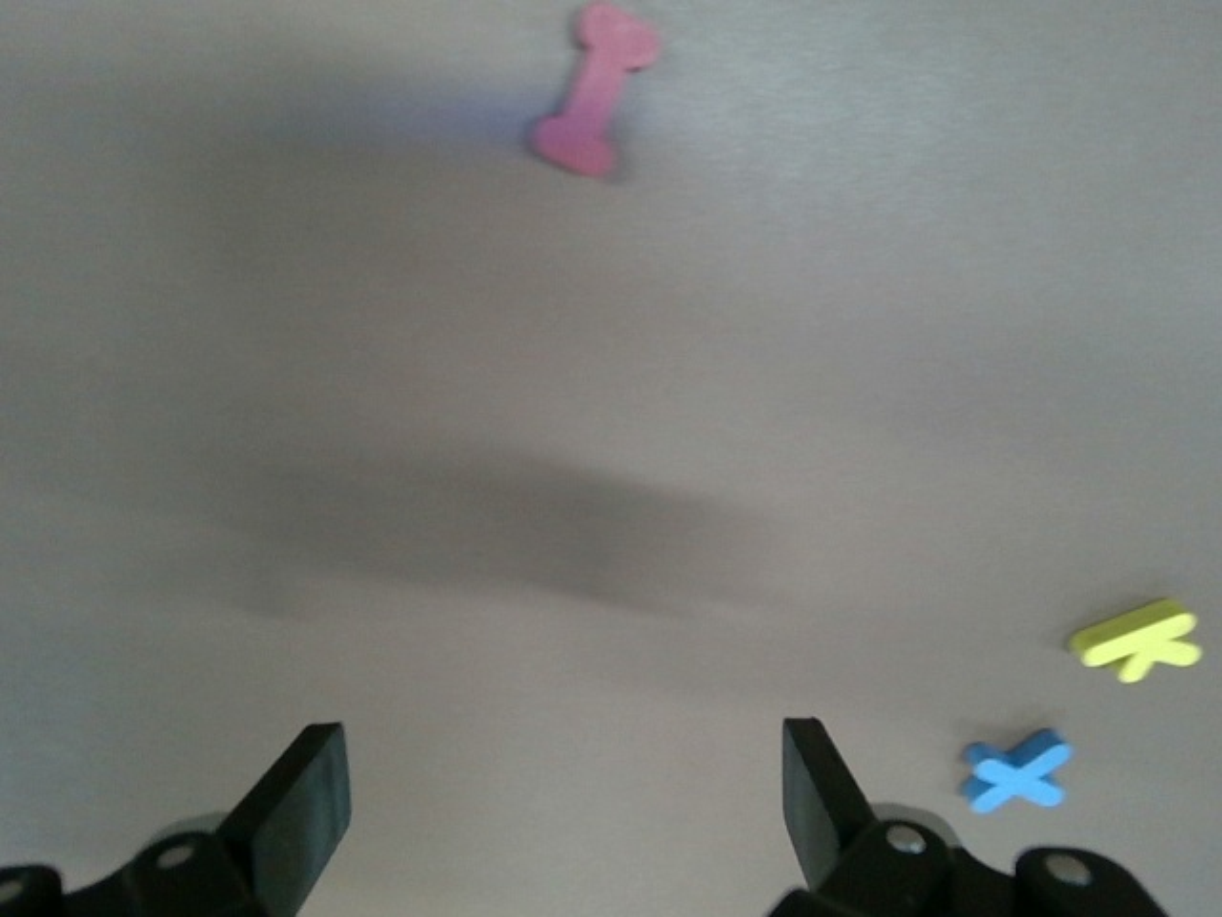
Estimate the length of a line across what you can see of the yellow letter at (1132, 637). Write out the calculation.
Physical span ≈ 2.2 cm
Edge pixels: (1125, 611), (1145, 677)
Apparent span = √((1145 − 1125)² + (677 − 611)²) = 69 px
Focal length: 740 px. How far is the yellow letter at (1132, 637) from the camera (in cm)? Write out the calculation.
Depth = focal length × physical span ÷ apparent span = 740 × 2.2 ÷ 69 = 23.6 cm
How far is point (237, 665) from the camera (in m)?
0.21
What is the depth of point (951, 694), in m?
0.24
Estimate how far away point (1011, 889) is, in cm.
9.9
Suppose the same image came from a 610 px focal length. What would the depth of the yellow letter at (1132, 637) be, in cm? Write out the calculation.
Depth = focal length × physical span ÷ apparent span = 610 × 2.2 ÷ 69 = 19.4 cm
